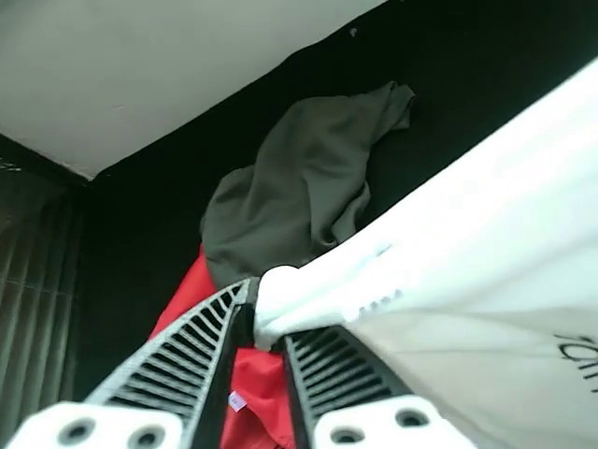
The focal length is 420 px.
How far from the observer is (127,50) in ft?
1.941

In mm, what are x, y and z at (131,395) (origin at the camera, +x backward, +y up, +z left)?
(-82, -34, 32)

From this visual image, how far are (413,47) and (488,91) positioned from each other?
0.145 metres

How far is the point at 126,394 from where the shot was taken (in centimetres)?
8.2

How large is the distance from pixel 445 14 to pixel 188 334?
0.561 m

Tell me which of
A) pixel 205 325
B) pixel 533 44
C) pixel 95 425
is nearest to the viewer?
pixel 95 425

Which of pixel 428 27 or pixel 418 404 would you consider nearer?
pixel 418 404

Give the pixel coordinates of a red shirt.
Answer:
(253, 394)

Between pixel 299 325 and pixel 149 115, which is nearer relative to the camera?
pixel 299 325

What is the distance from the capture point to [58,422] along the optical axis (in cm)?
7.1

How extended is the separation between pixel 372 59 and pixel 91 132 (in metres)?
0.472

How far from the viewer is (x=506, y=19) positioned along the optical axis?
468 millimetres

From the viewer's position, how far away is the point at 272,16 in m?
0.569

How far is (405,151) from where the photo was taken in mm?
470

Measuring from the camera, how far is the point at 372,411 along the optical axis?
76 millimetres

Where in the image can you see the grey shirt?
[299,187]

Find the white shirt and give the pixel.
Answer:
(448,243)

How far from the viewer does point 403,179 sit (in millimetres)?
454

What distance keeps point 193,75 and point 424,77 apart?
336 mm

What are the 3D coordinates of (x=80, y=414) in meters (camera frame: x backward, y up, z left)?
(-0.073, -0.033, 0.037)
